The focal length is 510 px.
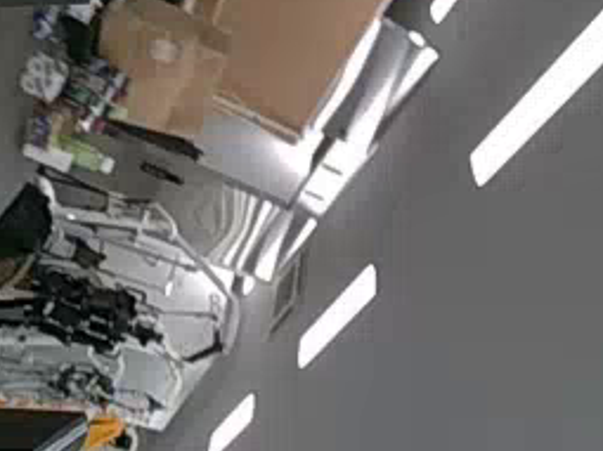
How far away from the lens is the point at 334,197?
14.969ft

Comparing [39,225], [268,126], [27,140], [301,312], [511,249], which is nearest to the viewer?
[27,140]

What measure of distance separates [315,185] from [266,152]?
2.073ft

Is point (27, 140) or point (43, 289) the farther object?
point (43, 289)

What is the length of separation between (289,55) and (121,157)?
1.904m

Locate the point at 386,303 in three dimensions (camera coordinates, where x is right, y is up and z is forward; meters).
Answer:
(0.600, -0.546, 3.570)

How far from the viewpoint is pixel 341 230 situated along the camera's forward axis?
16.306 feet

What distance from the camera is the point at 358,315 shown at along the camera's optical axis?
390.7 cm

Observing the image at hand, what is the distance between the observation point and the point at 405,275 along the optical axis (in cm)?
347.2

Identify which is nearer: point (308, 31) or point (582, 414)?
point (582, 414)

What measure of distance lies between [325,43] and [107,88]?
2.014 meters

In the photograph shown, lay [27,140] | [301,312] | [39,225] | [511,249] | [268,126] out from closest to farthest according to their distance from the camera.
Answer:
[27,140]
[39,225]
[511,249]
[268,126]
[301,312]

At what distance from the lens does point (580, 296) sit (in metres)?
1.981

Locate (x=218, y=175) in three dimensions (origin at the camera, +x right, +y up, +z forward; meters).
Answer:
(-0.713, 0.438, 4.542)

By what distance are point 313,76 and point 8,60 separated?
2502mm

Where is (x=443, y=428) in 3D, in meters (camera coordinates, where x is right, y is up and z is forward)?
(0.700, -1.002, 2.493)

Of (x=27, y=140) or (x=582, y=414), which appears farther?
(x=582, y=414)

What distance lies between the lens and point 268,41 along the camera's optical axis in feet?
10.397

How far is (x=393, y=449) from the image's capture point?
2.831m

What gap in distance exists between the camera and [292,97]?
135.05 inches

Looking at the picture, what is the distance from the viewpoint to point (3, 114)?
3.440ft

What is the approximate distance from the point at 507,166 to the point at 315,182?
1.938 m

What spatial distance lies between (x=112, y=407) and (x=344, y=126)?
277.8 cm
